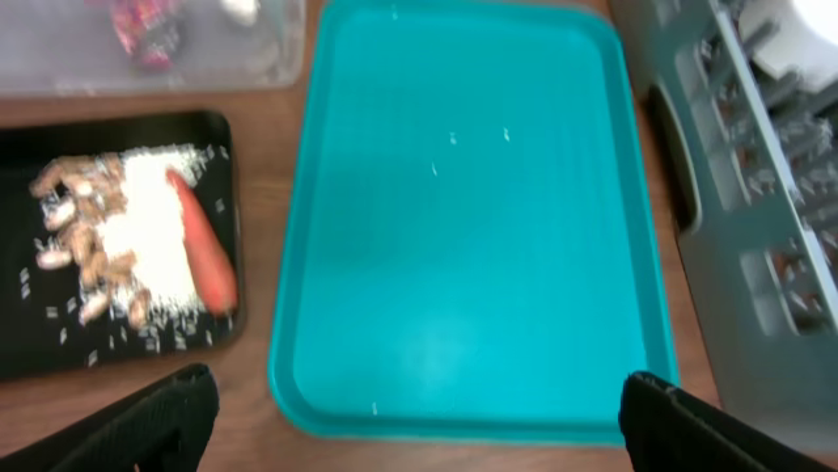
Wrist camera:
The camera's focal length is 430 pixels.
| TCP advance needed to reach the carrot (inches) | 7 |
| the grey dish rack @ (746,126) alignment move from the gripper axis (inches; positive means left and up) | -10, 0 |
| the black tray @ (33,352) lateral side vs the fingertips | left |
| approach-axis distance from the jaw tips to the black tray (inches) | 6 |
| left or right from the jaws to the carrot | left |
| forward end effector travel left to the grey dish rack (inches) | 10 |
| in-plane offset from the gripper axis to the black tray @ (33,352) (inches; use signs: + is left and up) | 11, -5 |
